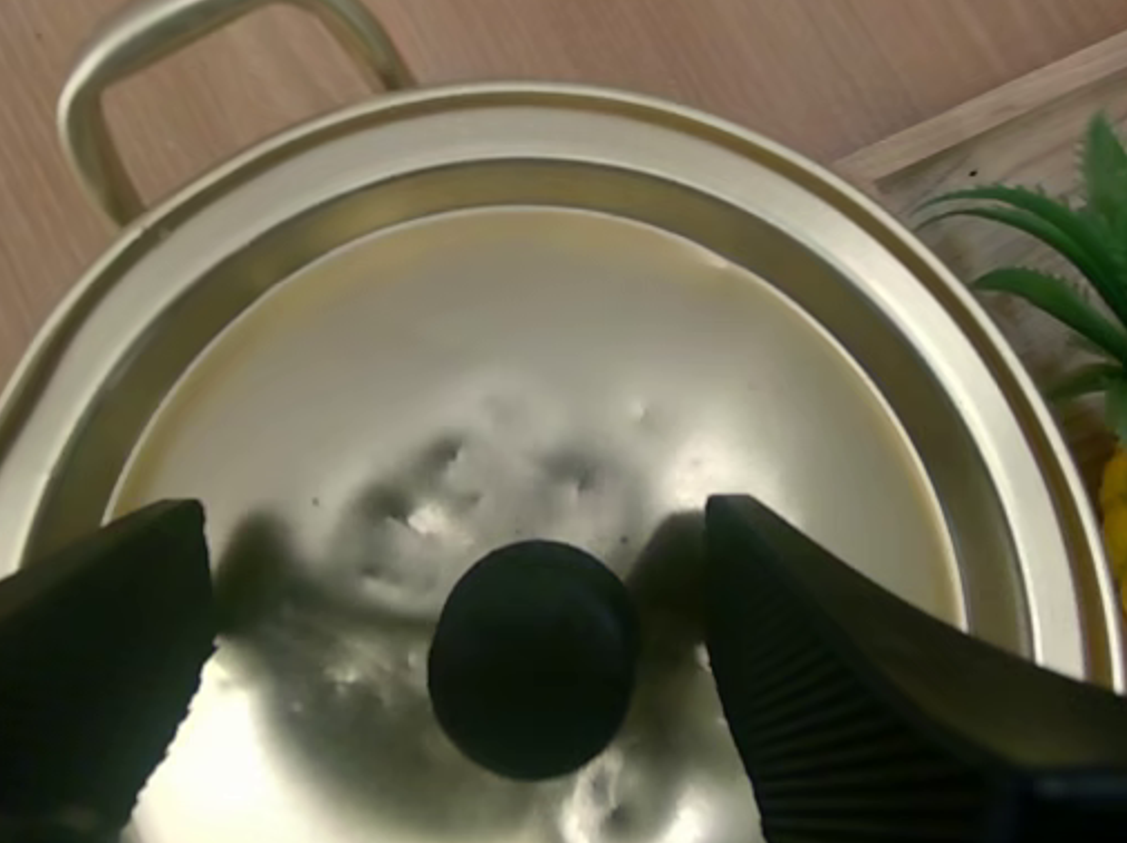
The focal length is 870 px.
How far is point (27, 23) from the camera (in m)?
0.218
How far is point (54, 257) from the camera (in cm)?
20.6
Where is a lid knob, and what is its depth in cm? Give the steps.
Position in the image: (536, 659)
Endpoints: (510, 776), (557, 542)
Size in pixels = sqrt((557 - 510)^2 + (776 - 542)^2) = 239 px
True size ≈ 2.9 cm
Depth = focal length * true size / size in pixels = 870 * 2.9 / 239 = 10.6 cm
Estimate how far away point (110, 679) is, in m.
0.090
